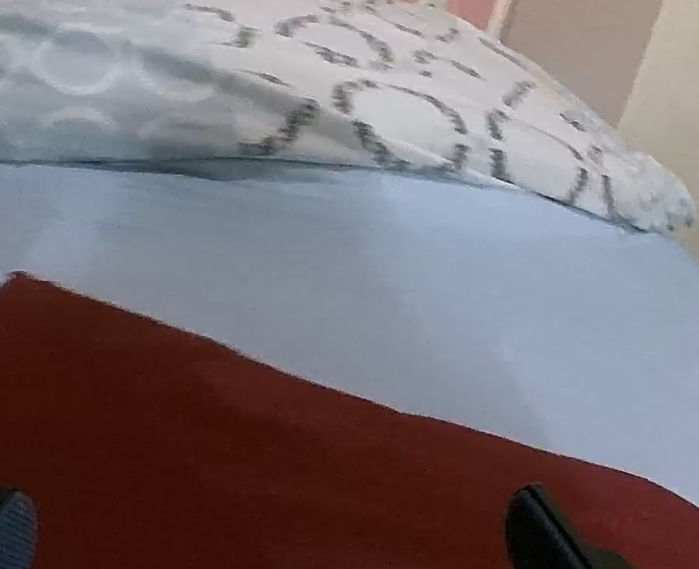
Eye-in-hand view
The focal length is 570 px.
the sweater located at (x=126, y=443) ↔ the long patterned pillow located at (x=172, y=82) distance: 379 mm
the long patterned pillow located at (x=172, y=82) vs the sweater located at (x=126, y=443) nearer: The sweater
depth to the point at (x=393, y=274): 486 mm
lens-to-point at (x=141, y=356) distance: 312 mm
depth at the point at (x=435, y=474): 311 mm
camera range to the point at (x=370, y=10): 946 mm
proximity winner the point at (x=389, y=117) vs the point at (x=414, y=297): The point at (x=414, y=297)
